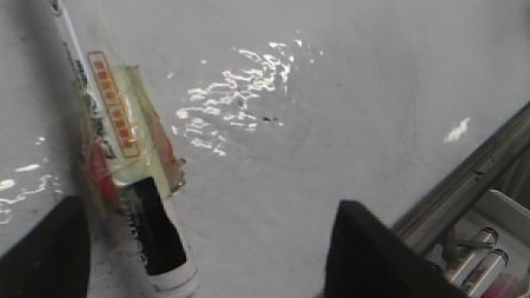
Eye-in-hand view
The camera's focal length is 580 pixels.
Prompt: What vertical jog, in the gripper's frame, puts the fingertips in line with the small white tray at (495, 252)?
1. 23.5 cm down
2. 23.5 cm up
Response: 1. 23.5 cm down

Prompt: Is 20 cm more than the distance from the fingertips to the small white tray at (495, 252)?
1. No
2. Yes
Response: 1. No

